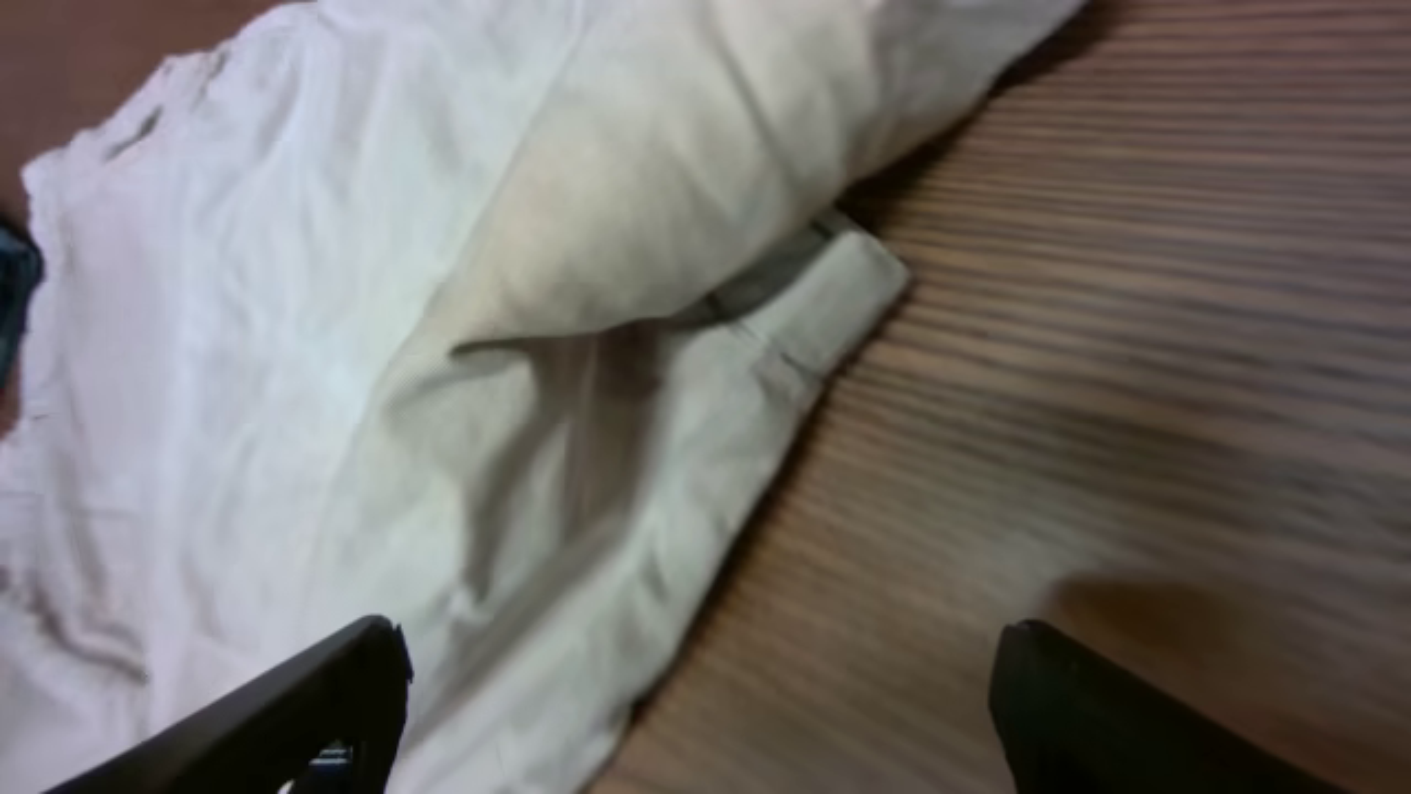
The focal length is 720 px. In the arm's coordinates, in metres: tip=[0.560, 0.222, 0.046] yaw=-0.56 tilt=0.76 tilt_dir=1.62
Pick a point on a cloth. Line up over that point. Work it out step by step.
Cloth: at (428, 367)
Spot straight below the gripper: (832, 612)
Gap right in the image ≈ -0.046 m
Gap up in the image ≈ 0.042 m
Image right, in the arm's axes = (cos(yaw), sin(yaw)) = (cos(-0.56), sin(-0.56)) = (0.847, -0.531)
Image up, in the arm's axes = (-sin(yaw), cos(yaw)) = (0.531, 0.847)
Move = gap right × image right + gap up × image up = -0.046 × (0.847, -0.531) + 0.042 × (0.531, 0.847) = (-0.017, 0.060) m
Goal = tip + move = (0.560, 0.222) + (-0.017, 0.060) = (0.543, 0.282) m
Distance to move = √((-0.017)² + 0.060²) = 0.062 m
Lined up before the move (within 0.02 m)? 0.062 ≥ 0.02, so no
